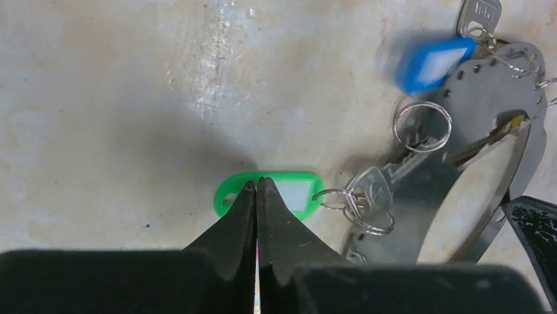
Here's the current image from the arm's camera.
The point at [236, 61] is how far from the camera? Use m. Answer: 0.128 meters or so.
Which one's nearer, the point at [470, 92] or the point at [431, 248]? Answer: The closer one is the point at [470, 92].
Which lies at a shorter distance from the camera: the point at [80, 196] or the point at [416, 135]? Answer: The point at [80, 196] sits closer.
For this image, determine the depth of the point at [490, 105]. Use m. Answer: The point at [490, 105] sits about 0.197 meters away.
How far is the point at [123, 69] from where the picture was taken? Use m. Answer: 0.112 meters, roughly.
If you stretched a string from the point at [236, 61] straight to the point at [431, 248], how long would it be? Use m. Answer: Around 0.172 meters, point to point.
